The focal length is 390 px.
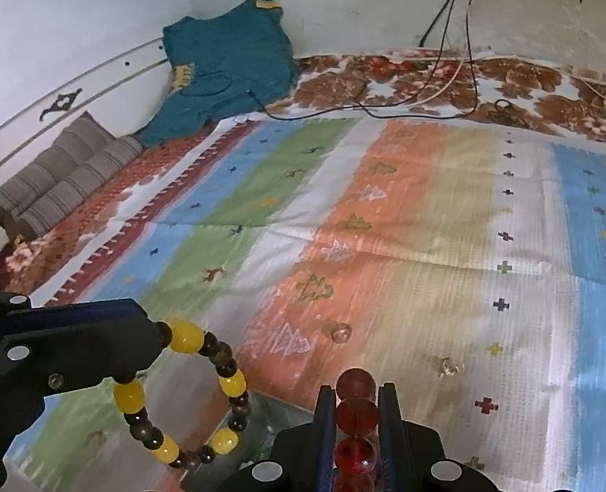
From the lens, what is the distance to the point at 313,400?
1.001 ft

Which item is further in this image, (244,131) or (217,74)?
(217,74)

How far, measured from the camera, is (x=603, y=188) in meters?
0.461

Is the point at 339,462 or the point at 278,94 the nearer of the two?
the point at 339,462

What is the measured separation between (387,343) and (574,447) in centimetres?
19.1

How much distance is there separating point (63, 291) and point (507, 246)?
608mm

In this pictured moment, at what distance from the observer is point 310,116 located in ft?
2.682

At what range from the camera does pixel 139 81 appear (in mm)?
1044

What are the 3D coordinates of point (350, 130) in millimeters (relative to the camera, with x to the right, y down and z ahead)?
(84, -222, 713)

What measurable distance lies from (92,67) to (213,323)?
95.9 cm

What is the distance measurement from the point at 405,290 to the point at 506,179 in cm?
27.5

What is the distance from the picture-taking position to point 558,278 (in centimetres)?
34.3

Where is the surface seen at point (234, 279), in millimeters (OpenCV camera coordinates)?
(-80, 37, 441)

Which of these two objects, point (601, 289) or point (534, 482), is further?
point (601, 289)

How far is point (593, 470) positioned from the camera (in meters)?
0.189

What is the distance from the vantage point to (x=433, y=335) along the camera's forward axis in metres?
0.332

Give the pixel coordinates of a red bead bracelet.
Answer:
[357,449]

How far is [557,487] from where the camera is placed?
0.616ft
